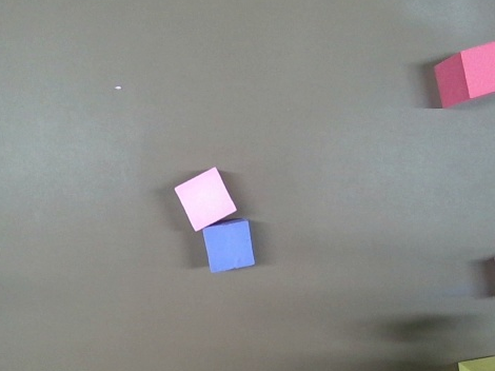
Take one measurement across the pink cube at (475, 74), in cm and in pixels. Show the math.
Physical size: about 5.8 cm
Edge pixels: (468, 50), (482, 95)
Size in pixels = sqrt((482 - 468)^2 + (95 - 50)^2) = 47 px
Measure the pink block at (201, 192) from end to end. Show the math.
Physical size: about 6.1 cm
Edge pixels: (194, 177), (215, 220)
Size in pixels = sqrt((215 - 194)^2 + (220 - 177)^2) = 48 px
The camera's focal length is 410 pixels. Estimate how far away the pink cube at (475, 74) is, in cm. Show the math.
Depth = focal length * physical size / size in pixels = 410 * 5.8 / 47 = 50.6 cm
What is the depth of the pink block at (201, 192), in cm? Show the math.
Depth = focal length * physical size / size in pixels = 410 * 6.1 / 48 = 52.1 cm
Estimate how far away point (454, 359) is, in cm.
61.5
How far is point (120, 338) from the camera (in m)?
0.605
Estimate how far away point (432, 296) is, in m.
0.603
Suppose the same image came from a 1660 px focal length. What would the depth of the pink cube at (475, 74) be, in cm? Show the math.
Depth = focal length * physical size / size in pixels = 1660 * 5.8 / 47 = 204.9 cm
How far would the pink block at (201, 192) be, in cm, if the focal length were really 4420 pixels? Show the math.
Depth = focal length * physical size / size in pixels = 4420 * 6.1 / 48 = 561.7 cm
